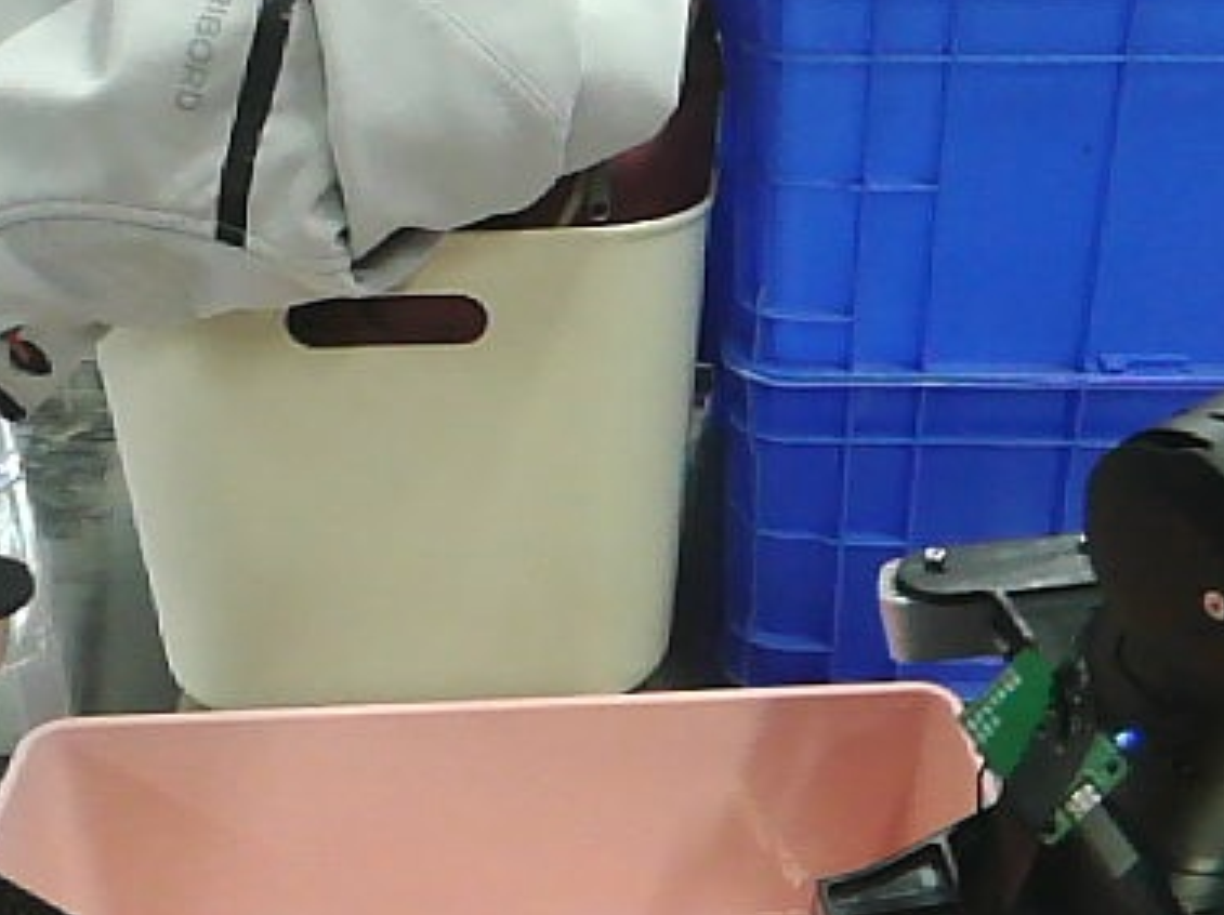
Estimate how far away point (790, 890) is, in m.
0.59
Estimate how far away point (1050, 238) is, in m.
0.62
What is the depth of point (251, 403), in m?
0.63
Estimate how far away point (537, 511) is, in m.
0.66
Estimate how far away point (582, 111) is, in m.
0.53
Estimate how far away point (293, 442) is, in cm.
63.6
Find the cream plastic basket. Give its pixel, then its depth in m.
(456, 475), 0.650 m
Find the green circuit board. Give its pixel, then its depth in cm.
(1017, 702), 37.8 cm
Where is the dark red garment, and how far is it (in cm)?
(670, 180), 63.8 cm
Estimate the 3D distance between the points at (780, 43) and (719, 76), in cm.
5.0
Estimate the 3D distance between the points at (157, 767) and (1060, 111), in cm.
40.6
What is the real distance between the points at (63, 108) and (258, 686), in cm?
28.6
